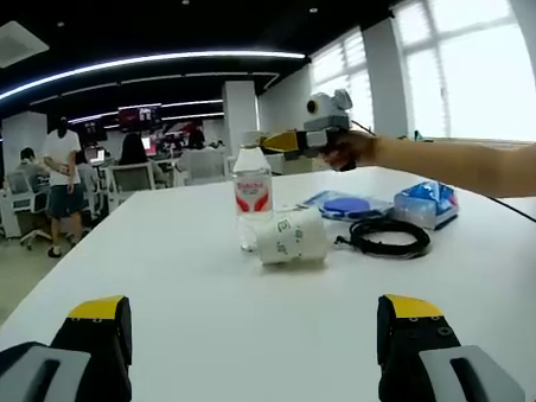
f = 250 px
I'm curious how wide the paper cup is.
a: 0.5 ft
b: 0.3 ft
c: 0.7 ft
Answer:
b
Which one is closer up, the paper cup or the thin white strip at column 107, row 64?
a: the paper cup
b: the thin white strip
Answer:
a
